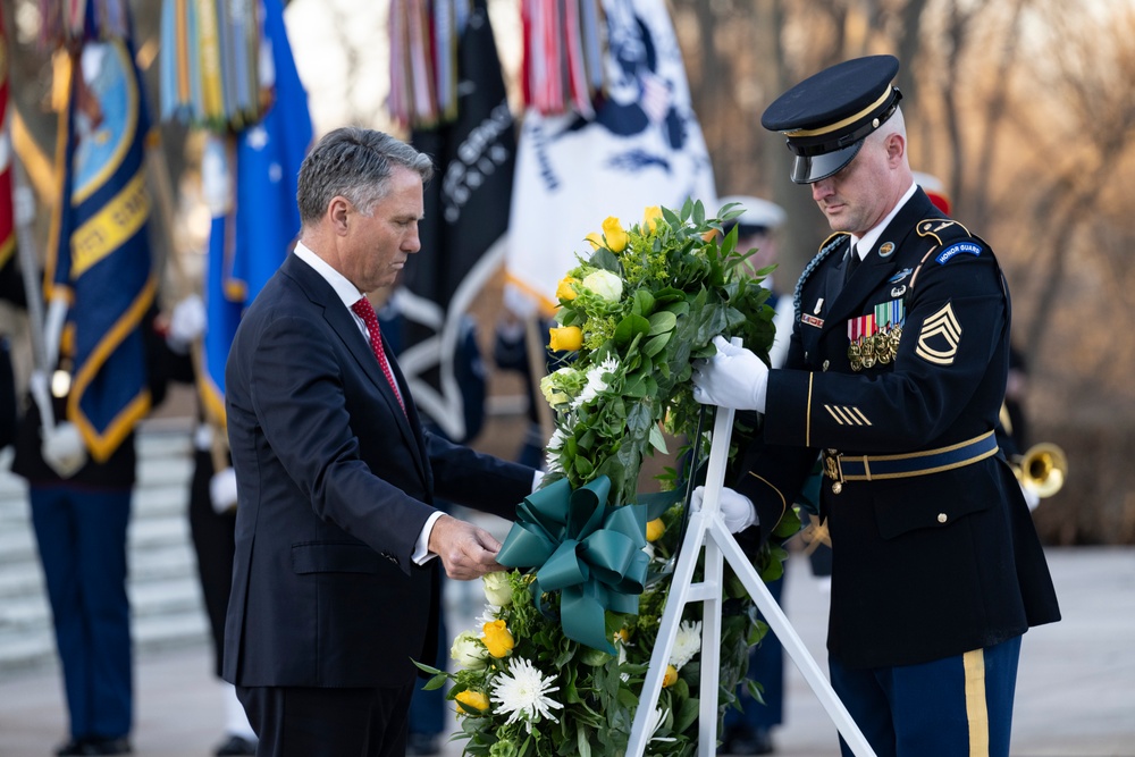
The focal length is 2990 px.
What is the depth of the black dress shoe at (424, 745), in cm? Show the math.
Edge pixels: (406, 745), (441, 745)
Physical span parallel to the image plane ≈ 14.6 cm
Span in the image = 441 − 406 = 35 px
Distance = focal length × physical span / span in the image = 2990 × 14.6 / 35 = 1247.3 cm
